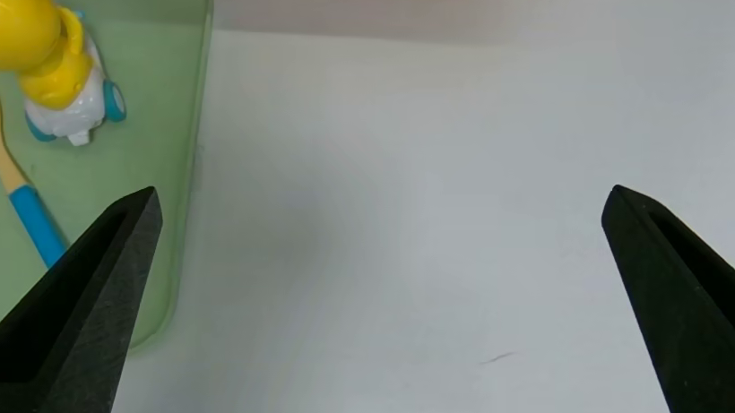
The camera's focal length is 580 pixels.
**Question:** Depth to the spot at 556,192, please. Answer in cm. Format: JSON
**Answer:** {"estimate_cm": 37.5}

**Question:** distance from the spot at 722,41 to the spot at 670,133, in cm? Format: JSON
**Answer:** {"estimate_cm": 7.8}

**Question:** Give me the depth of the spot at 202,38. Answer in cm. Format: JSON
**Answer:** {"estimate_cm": 39.2}

